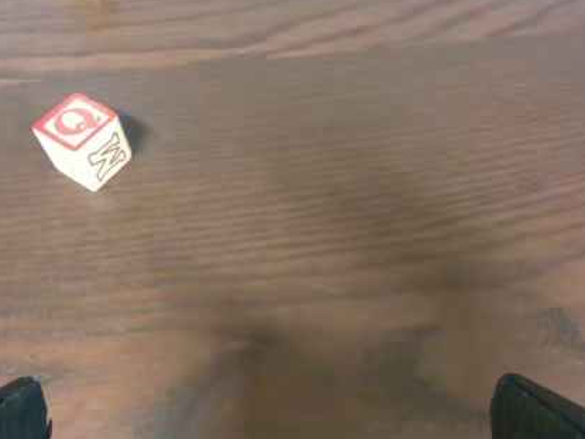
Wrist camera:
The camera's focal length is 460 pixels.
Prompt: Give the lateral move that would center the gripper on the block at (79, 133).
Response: left by 0.087 meters

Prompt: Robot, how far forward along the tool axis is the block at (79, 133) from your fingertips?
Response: 0.145 meters

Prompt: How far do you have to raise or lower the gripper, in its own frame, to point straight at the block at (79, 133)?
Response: up by 0.029 meters

